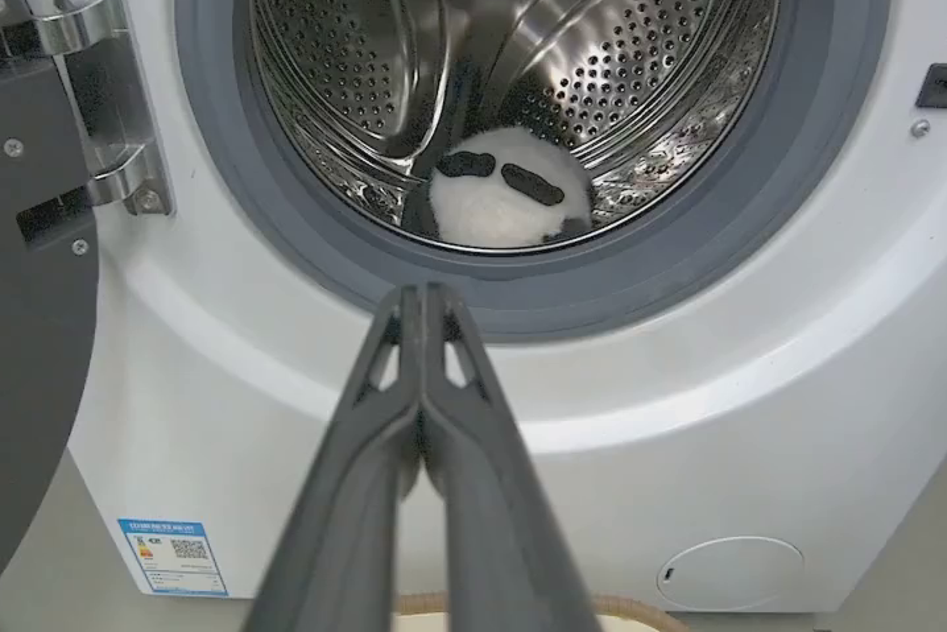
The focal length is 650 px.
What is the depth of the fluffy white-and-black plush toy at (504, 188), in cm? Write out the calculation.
Physical size ≈ 13.9 cm
Endpoints: (426, 200), (588, 177)
Size in the image = √((588 − 426)² + (200 − 177)²) = 164 px
Depth = focal length × physical size / size in the image = 650 × 13.9 / 164 = 55.1 cm
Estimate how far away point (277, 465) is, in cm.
45.7
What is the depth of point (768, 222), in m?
0.352
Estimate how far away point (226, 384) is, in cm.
41.5
